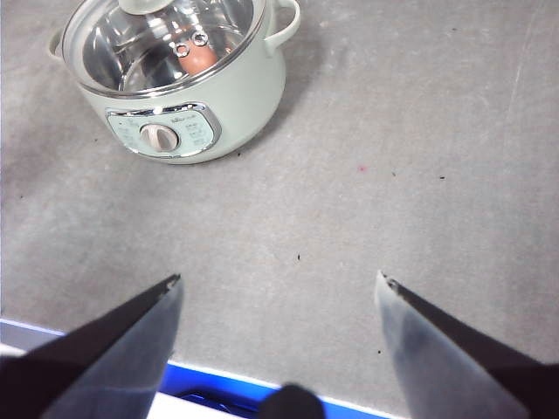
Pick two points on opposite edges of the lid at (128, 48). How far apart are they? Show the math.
Actual size ≈ 20.0 cm
Opposite edges: (62, 48), (243, 48)
Apparent size = 243 - 62 = 181 px
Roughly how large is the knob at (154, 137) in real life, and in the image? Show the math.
Actual size ≈ 3.8 cm
Opposite edges: (141, 137), (177, 137)
Apparent size = 177 - 141 = 36 px
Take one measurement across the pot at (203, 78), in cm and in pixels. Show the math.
Actual size ≈ 22.7 cm
Opposite edges: (77, 81), (284, 81)
Apparent size = 284 - 77 = 207 px
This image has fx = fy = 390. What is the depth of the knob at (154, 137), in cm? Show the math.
Distance from the camera = focal length * actual size / apparent size = 390 * 3.8 / 36 = 41.2 cm
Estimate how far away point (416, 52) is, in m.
0.54
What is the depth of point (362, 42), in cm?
56.5
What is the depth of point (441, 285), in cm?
38.9
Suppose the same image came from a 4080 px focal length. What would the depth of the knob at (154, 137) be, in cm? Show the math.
Distance from the camera = focal length * actual size / apparent size = 4080 * 3.8 / 36 = 430.7 cm
